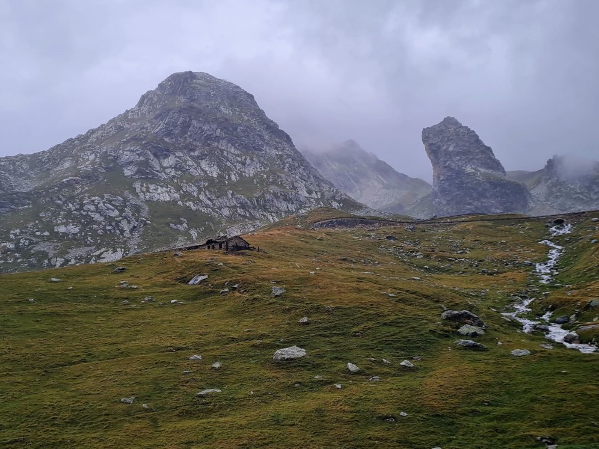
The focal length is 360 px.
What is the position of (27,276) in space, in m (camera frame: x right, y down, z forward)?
(-48.98, 9.51, 65.52)

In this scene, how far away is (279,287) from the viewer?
5559 centimetres

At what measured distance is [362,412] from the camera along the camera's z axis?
2464cm

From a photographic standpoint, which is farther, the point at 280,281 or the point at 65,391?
the point at 280,281

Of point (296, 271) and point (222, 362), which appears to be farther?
point (296, 271)

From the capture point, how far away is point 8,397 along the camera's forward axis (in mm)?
27022

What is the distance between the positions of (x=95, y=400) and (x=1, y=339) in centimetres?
1933

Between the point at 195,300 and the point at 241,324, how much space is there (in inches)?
548

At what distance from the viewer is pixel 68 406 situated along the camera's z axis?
2602 cm

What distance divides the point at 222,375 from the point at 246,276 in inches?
1188

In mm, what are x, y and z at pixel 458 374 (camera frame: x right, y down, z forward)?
(13132, 12454, 29923)

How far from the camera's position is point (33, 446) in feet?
70.1

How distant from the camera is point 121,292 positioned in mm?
57485

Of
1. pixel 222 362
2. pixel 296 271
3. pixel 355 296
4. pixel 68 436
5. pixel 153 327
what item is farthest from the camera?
pixel 296 271

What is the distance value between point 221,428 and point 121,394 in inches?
396

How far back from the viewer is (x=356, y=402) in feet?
85.5

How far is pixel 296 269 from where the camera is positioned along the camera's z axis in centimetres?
7111

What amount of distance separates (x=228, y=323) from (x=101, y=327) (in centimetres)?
1479

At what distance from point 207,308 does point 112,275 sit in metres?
29.8

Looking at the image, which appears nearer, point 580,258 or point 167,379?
point 167,379

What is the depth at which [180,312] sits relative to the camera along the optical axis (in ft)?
162

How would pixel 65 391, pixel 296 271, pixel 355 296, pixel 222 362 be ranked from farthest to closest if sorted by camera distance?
pixel 296 271 > pixel 355 296 > pixel 222 362 > pixel 65 391

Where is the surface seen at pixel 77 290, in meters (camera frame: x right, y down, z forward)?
(-34.61, 10.41, 56.82)
